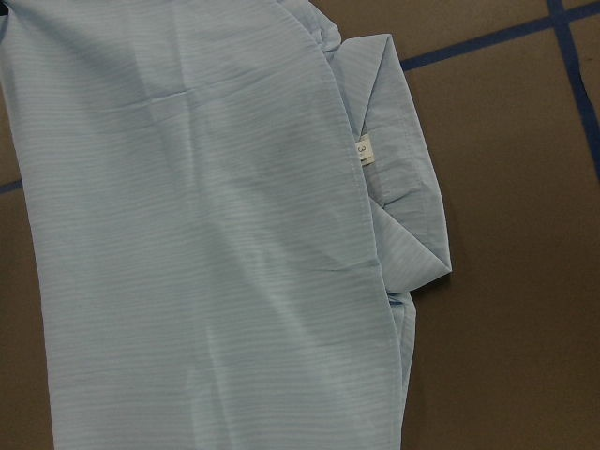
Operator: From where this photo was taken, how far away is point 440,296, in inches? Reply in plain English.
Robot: About 12.6 inches from the camera.
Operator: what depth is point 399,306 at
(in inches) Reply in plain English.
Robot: Around 12.9 inches.
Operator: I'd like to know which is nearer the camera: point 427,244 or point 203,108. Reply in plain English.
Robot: That would be point 427,244.
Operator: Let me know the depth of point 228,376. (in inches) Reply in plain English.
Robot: Estimated at 13.8 inches.
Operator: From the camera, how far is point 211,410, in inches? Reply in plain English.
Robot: Maybe 13.8 inches.
